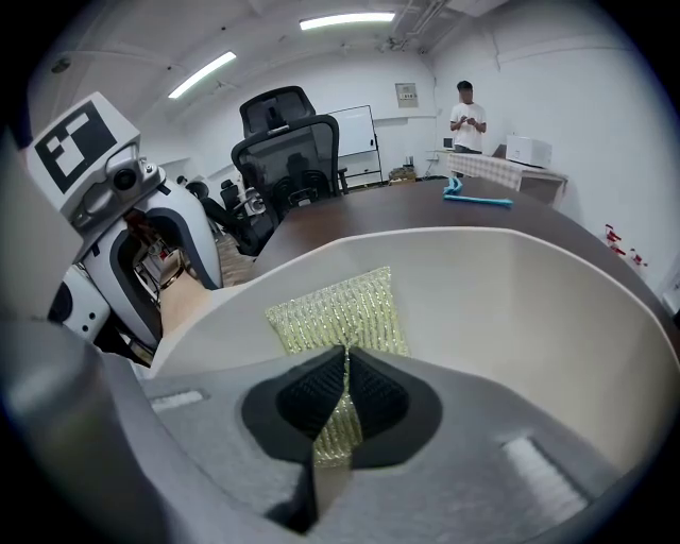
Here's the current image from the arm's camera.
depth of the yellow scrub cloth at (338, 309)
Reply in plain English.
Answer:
Around 12.6 centimeters.
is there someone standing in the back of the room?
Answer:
yes, there is
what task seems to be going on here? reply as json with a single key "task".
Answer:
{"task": "gripping a shiny yellowish cloth in a pale container"}
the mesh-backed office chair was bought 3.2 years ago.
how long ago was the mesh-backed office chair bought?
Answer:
it was bought 3.2 years ago.
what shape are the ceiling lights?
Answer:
long and straight, like bars
